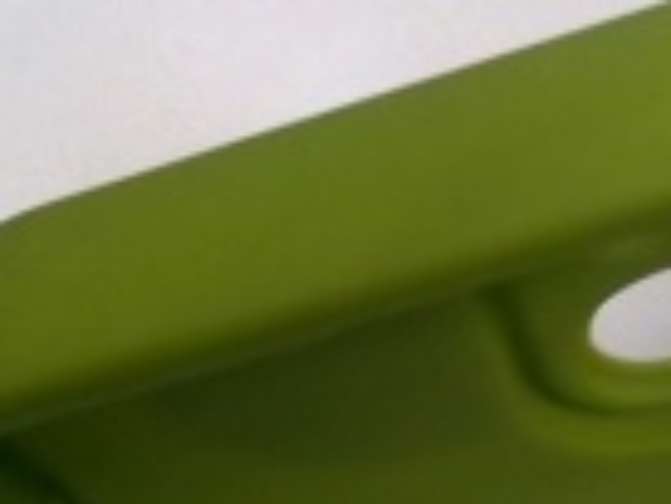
**Need the closer of the point at 384,344 and the point at 276,114 to the camera.**
The point at 384,344.

**I'd like the distance from the camera to the point at 433,413. Answer in inches.**
Maybe 2.8 in.

**What's the camera's distance to the point at 311,452 (inches)?**
Maybe 2.9 in.

**Work out how far the point at 276,114 is from the point at 359,413. Answer in inches.**
They're about 8.6 in apart.

**Under 7 in from the camera, the point at 266,496? Write 1 for yes and 0 for no.**
1

**Please give distance of the point at 61,149 from the point at 266,496. Answer in inches.**
Somewhere around 7.9 in.

**Need the closer of the point at 359,413 and the point at 61,149 to the camera.**
The point at 359,413 is the nearer one.

